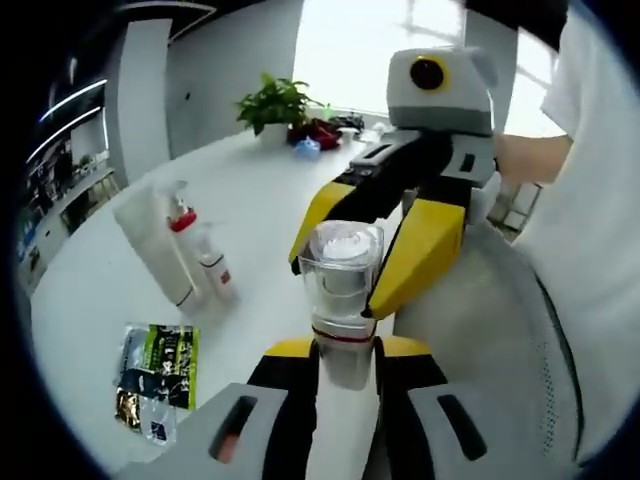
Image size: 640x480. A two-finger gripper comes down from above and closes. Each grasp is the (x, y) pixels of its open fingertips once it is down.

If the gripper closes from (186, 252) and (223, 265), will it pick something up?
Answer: No

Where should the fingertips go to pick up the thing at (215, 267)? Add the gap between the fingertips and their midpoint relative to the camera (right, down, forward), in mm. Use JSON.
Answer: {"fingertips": [[193, 275], [224, 233]], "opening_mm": 74, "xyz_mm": [-152, 7, 212]}

